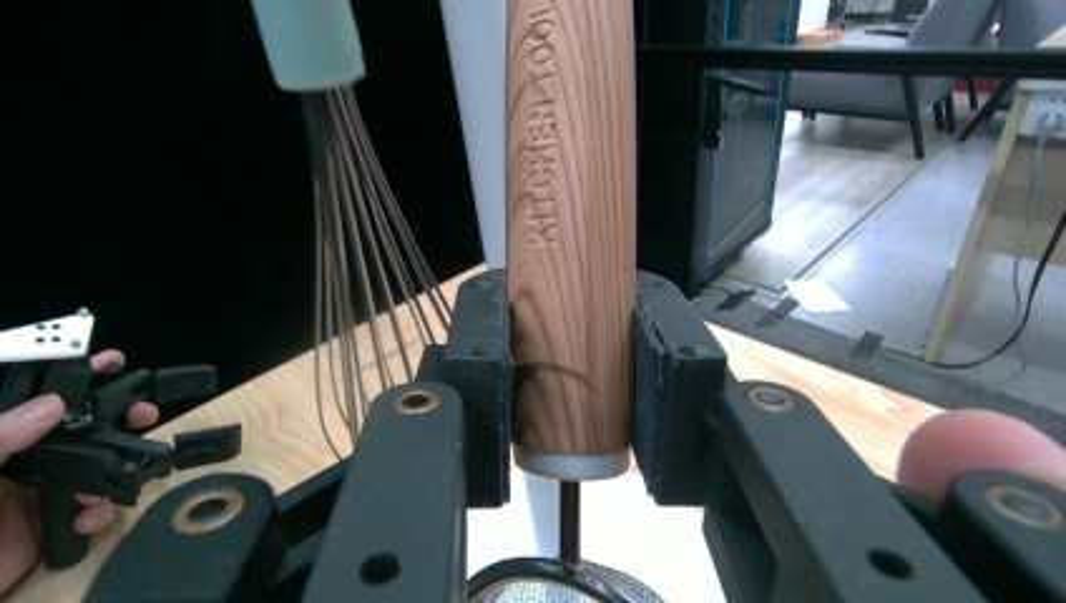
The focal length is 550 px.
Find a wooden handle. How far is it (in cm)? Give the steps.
Position in the image: (571, 94)
Edges: (509, 239), (634, 239)
Size in the image = 634 - 509 = 125 px
Physical size ≈ 2.1 cm
Depth = focal length · physical size / size in the image = 550 · 2.1 / 125 = 9.2 cm
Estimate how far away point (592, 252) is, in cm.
9.0
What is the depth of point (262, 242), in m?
1.158
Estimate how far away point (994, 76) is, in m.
0.811
